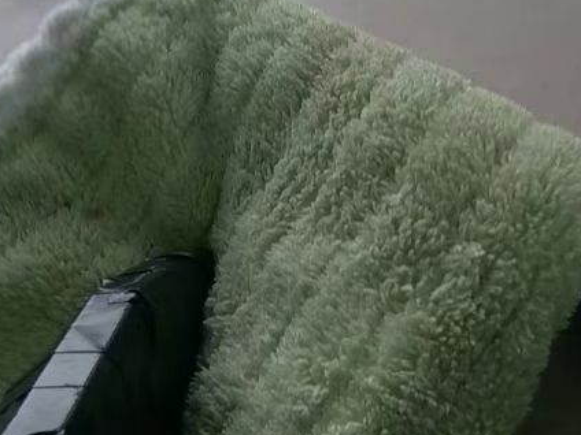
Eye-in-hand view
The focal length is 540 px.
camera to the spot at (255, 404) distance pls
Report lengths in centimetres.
7.5
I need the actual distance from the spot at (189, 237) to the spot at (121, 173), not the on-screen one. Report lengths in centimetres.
1.8
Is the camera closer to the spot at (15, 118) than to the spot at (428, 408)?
No.
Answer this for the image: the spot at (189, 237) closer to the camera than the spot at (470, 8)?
Yes.
